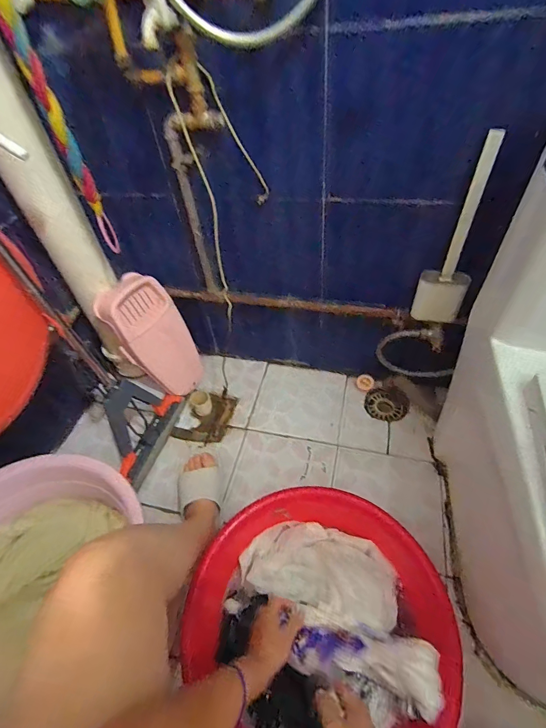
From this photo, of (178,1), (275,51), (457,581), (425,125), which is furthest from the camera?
(457,581)

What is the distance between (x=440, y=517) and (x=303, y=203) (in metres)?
0.731

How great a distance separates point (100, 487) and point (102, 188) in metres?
0.664

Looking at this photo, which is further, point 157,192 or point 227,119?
point 157,192

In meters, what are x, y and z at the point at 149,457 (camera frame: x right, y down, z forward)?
(-0.314, 0.237, 0.907)

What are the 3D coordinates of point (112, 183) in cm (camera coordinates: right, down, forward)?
(-36.4, -41.0, 81.0)

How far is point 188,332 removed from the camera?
995mm

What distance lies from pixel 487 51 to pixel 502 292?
0.348 m

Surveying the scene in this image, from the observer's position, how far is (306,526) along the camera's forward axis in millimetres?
711

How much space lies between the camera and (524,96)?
533 mm

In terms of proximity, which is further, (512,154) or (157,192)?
(157,192)

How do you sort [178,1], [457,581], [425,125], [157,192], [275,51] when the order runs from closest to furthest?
[178,1]
[275,51]
[425,125]
[457,581]
[157,192]

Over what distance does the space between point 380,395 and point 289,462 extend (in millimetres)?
327

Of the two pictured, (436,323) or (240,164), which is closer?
(240,164)

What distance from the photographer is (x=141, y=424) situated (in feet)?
3.051

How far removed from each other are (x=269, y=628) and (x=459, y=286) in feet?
2.304

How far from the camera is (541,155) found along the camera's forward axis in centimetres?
49.4

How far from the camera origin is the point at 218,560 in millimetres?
640

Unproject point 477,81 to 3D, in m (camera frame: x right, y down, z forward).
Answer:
(0.313, -0.431, 0.547)

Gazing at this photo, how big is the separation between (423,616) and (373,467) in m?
0.310

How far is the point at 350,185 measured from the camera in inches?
27.14

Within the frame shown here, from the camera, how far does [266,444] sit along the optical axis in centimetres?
93.9

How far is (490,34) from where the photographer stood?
50.5 centimetres
